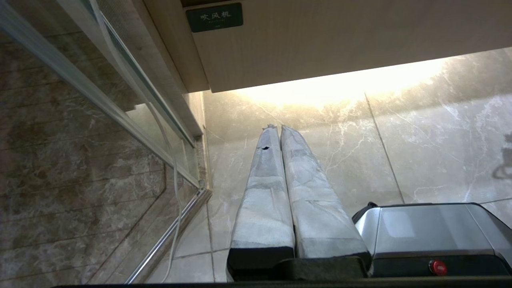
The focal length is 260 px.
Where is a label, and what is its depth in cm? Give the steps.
Pixel: (219, 17)
Edge pixels: (189, 21), (242, 13)
Size in pixels = sqrt((242 - 189)^2 + (21 - 13)^2) = 54 px
Physical size ≈ 9.8 cm
Depth = focal length * physical size / size in pixels = 260 * 9.8 / 54 = 47.2 cm
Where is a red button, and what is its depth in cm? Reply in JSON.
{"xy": [438, 266], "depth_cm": 48.0}
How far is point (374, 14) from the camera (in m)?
0.523
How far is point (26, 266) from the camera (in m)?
0.701
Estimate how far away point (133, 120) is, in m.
0.376
